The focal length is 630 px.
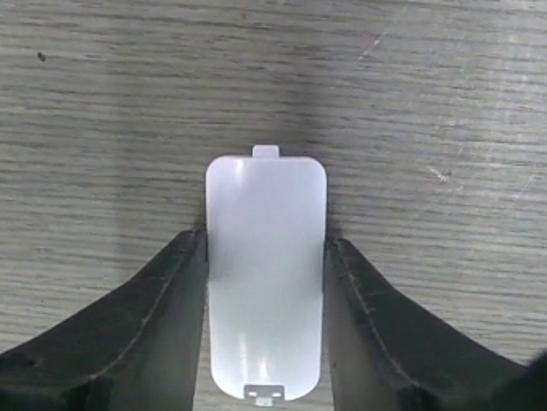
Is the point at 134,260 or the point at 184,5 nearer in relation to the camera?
the point at 184,5

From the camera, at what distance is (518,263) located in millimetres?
152

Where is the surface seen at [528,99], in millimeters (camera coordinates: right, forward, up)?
(56, 136, 23)

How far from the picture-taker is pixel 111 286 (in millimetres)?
156

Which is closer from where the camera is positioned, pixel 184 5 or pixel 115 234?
pixel 184 5

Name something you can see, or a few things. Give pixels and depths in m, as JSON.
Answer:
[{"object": "short white cover", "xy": [264, 321], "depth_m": 0.150}]

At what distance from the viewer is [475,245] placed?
15.0cm

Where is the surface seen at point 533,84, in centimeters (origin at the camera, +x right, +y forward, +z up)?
(5.6, 13.5, 2.6)

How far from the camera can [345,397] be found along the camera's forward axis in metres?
0.11

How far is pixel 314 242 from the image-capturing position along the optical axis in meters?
0.14

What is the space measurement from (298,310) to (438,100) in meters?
0.06

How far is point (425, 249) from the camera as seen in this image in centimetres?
15.1

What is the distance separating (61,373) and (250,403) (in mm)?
106

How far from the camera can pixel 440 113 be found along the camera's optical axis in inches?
5.44

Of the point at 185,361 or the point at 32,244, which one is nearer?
the point at 185,361

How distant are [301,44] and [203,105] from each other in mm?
25

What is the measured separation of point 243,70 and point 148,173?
33 mm

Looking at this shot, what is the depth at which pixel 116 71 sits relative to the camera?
5.36 inches
